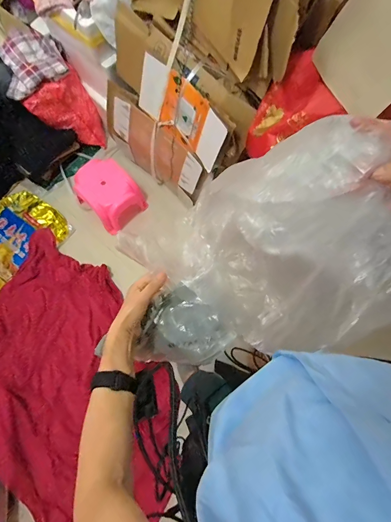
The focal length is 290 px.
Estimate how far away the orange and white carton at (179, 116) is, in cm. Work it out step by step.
Endpoints: (142, 70), (221, 148)
Physical size ≈ 38.9 cm
Size in the image = sqrt((221 - 142)^2 + (148 - 70)^2) = 111 px
Distance = focal length * physical size / size in the image = 290 * 38.9 / 111 = 101.6 cm
